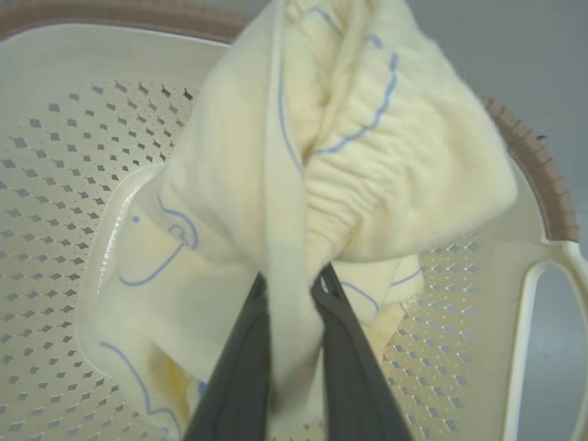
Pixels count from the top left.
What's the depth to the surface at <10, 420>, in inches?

6.3 inches

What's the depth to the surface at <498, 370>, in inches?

4.7 inches

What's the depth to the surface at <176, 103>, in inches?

6.9 inches

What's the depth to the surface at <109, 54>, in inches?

5.7 inches

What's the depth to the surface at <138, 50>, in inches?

5.6 inches

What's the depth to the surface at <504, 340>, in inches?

4.8 inches

